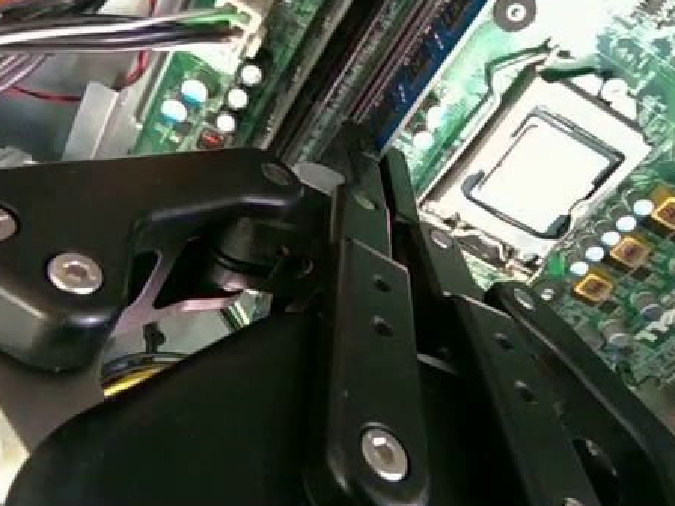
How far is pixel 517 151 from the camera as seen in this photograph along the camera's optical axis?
7.28 inches

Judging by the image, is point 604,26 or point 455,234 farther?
point 455,234

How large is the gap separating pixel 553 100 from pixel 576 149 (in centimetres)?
1.9

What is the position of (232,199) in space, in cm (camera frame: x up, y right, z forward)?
(0.9, -1.8, 10.4)

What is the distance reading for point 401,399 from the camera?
0.076m

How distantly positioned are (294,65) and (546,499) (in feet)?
0.431

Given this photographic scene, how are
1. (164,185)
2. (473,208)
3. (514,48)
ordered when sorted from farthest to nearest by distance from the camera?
(473,208) > (514,48) > (164,185)

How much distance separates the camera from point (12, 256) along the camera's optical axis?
7.0 centimetres

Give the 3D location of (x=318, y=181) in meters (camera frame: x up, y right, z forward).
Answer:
(0.017, -0.004, 0.136)

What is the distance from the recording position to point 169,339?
0.867 ft

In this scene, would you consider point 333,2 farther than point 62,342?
Yes

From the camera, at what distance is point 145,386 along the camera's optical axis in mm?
70

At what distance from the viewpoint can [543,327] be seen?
0.118m

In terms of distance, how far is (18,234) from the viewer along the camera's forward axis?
74 millimetres

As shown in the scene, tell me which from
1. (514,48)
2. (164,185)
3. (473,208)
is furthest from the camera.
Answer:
(473,208)

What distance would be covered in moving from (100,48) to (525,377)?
10.8 centimetres

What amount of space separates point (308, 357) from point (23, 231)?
0.135 feet

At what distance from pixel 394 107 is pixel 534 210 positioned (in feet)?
0.209

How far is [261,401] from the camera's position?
7.5 centimetres

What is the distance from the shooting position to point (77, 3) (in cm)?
12.1

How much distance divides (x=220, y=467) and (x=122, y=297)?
0.025m

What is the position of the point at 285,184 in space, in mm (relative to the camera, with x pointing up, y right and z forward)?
(14, -10, 117)

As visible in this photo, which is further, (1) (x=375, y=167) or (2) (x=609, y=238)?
(2) (x=609, y=238)
